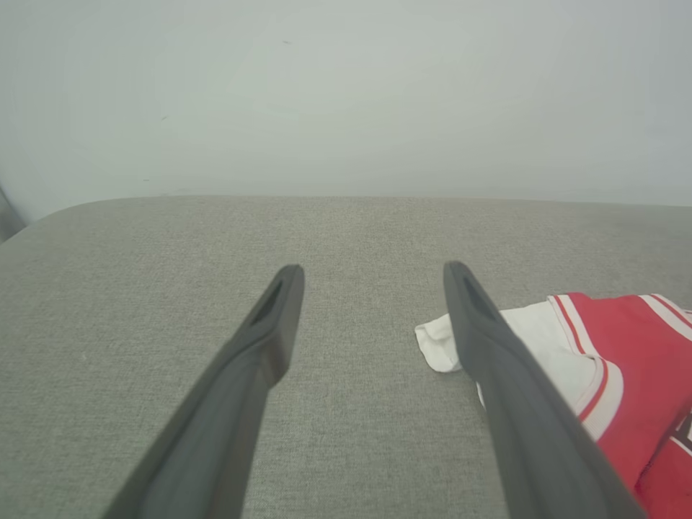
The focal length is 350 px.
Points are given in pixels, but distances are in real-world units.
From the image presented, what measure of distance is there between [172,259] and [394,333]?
224 millimetres

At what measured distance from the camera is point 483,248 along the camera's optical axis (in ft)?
1.165

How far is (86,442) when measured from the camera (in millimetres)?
220

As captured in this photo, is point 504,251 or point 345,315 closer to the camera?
point 345,315

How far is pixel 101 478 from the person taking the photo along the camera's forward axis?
206 millimetres

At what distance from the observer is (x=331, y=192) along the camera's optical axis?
65.7cm

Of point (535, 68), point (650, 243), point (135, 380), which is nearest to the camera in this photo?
point (135, 380)

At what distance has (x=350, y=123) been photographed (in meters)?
0.581

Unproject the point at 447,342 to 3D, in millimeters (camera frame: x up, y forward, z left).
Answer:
(-61, 254, -75)

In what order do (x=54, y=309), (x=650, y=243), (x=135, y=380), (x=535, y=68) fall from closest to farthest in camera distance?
(x=135, y=380) < (x=54, y=309) < (x=650, y=243) < (x=535, y=68)

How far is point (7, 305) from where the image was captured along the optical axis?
31.7cm

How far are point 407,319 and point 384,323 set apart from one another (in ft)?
0.063

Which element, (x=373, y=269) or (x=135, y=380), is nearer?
(x=135, y=380)

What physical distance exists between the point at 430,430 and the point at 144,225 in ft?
1.217

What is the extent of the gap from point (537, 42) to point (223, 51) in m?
0.472

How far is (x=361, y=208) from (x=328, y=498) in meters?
0.321

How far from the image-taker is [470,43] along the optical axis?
497mm

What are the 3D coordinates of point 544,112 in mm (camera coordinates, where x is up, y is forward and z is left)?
(249, 549, -333)

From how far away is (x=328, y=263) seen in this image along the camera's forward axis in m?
0.340

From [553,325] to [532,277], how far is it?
0.063 m

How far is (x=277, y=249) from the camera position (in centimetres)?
36.3

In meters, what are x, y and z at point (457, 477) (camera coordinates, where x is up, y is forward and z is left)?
(-0.124, 0.195, -0.063)

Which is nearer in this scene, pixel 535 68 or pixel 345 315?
pixel 345 315
